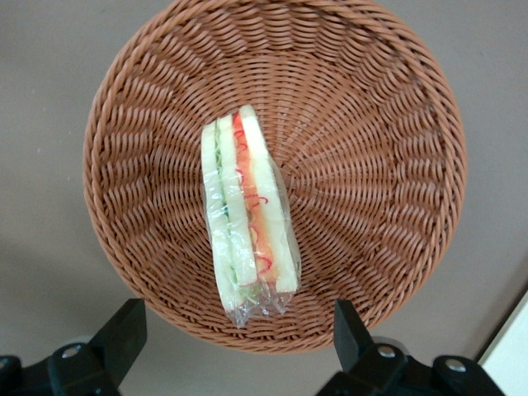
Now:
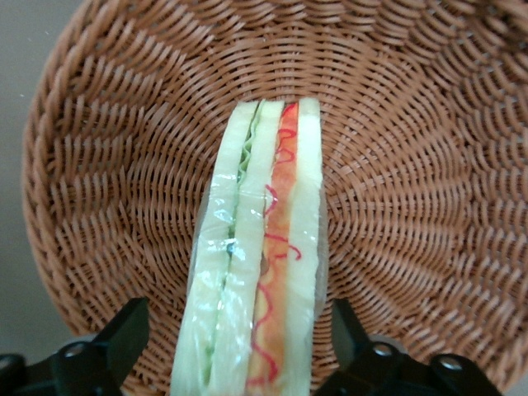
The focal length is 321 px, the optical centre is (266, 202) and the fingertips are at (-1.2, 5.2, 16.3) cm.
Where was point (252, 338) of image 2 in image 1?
[253, 252]
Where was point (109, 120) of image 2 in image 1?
[129, 171]
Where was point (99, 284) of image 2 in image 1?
[163, 278]
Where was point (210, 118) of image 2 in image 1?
[191, 143]
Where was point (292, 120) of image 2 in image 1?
[239, 123]
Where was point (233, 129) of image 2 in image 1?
[206, 144]
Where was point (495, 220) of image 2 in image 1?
[409, 176]
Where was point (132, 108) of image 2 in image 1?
[140, 157]
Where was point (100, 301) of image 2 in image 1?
[168, 289]
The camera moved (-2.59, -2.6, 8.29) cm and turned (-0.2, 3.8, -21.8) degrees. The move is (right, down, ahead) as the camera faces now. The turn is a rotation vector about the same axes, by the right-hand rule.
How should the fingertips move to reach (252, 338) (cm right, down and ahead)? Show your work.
Match in image 1: (253, 252)
Lens distortion: small
With the camera's turn undone = (253, 252) rotated by (0.2, -3.8, 21.8) degrees = (215, 239)
Disparity in y = 239 − 338 = -99 px
Pixels from centre = 239 − 202 = 37 px
Depth = (focal length × move down − pixels from centre × move ahead) ÷ disparity = (321 × (-2.6) − 37 × 8.29) ÷ (-99) = (-834.6 − 306.73) ÷ (-99) = -1141.33 ÷ (-99) = 11.5 cm
Right of the camera = (x − centre x) × depth ÷ focal length = (252 − 266) × 11.5 ÷ 321 = -0.5 cm
Down from the camera = (y − centre y) × depth ÷ focal length = (338 − 202) × 11.5 ÷ 321 = 4.9 cm
From the fingertips = (right, down, depth) − fingertips = (-0.5, 4.9, 11.5) − (-1.2, 5.2, 16.3) = (0.7, -0.3, -4.8) cm
Would closing now pinch that exact spot? maybe
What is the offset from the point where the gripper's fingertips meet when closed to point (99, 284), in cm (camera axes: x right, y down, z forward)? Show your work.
Match in image 1: (163, 278)
Lens distortion: small
With the camera's turn undone = (163, 278) rotated by (0.2, -3.8, 21.8) degrees = (118, 230)
Disparity in y = 230 − 284 = -54 px
Pixels from centre = 230 − 202 = 28 px
Depth = (focal length × move down − pixels from centre × move ahead) ÷ disparity = (321 × (-2.6) − 28 × 8.29) ÷ (-54) = (-834.6 − 232.12) ÷ (-54) = -1066.72 ÷ (-54) = 19.8 cm
Right of the camera = (x − centre x) × depth ÷ focal length = (99 − 266) × 19.8 ÷ 321 = -10.3 cm
Down from the camera = (y − centre y) × depth ÷ focal length = (284 − 202) × 19.8 ÷ 321 = 5.1 cm
From the fingertips = (right, down, depth) − fingertips = (-10.3, 5.1, 19.8) − (-1.2, 5.2, 16.3) = (-9.1, -0.1, 3.5) cm
Would closing now pinch that exact spot? no
